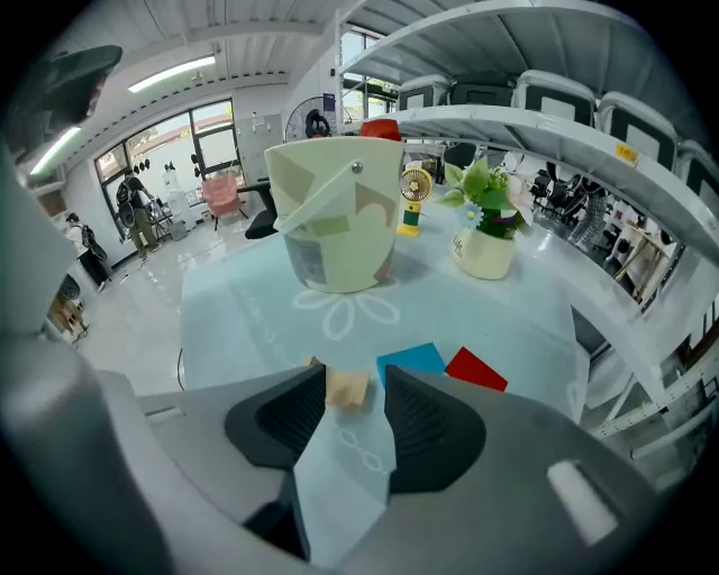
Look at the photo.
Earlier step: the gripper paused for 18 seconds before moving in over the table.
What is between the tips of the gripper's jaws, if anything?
A small tan, wood-coloured piece is between the jaw tips.

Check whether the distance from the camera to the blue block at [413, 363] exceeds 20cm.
no

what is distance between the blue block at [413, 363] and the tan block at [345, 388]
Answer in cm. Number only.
6.8

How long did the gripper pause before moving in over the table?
18 seconds

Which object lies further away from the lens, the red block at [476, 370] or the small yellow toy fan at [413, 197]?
small yellow toy fan

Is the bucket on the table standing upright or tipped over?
The bucket is standing upright.

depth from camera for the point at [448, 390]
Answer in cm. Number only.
6.6

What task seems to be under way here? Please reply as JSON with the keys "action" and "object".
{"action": "picking up", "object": "small tan piece"}

